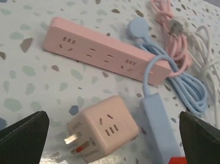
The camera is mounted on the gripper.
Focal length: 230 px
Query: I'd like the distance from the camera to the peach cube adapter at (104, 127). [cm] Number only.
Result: 24.9
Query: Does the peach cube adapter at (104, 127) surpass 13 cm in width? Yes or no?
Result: No
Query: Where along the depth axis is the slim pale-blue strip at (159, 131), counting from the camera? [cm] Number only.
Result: 30.7
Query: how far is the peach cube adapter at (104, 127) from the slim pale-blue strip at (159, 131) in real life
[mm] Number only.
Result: 92
